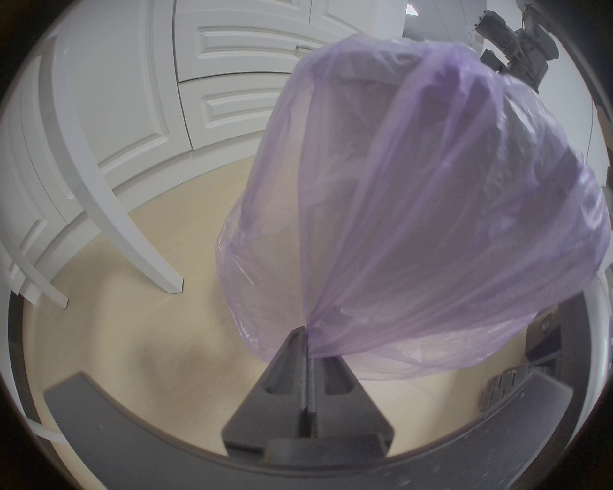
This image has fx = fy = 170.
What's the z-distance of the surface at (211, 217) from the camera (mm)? 318 millimetres
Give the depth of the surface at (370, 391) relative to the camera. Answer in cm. 15.7 centimetres
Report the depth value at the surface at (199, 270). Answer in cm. 24.2 centimetres
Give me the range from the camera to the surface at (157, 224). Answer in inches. 11.6 inches
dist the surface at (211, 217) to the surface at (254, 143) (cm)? 32.5 centimetres
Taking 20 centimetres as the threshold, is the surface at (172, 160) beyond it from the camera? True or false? True
